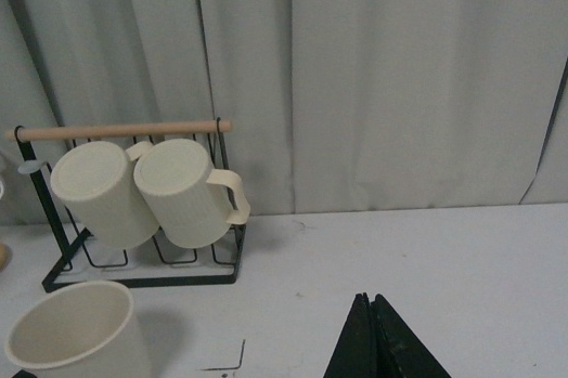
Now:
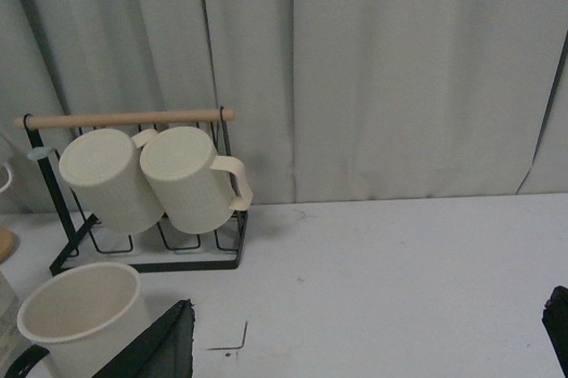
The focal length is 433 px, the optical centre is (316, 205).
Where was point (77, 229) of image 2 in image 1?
[70, 242]
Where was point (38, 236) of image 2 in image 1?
[31, 249]
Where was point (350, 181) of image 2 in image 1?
[350, 191]
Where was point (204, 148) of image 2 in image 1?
[200, 162]
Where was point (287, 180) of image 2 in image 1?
[286, 191]
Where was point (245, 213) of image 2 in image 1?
[243, 226]
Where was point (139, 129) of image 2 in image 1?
[134, 141]
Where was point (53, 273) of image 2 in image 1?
[45, 289]
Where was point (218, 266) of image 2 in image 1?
[215, 281]
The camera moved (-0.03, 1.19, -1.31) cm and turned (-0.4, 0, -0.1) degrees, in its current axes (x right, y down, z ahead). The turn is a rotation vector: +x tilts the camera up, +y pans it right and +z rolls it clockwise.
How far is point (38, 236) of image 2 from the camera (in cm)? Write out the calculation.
Same point in image 1: (31, 249)
Lens distortion: small
Without the rotation = (31, 249) rotated by (0.4, 0, 0.1) degrees = (31, 245)
Shift in y = 245 − 236 = 9 px, too small to triangulate
Estimated depth ≈ 59.9 cm
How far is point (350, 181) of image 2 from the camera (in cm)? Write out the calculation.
Same point in image 1: (350, 191)
Lens distortion: small
Without the rotation = (350, 191) rotated by (0.4, 0, 0.1) degrees = (350, 188)
Shift in y = 188 − 181 = 7 px, too small to triangulate
Estimated depth ≈ 63.5 cm
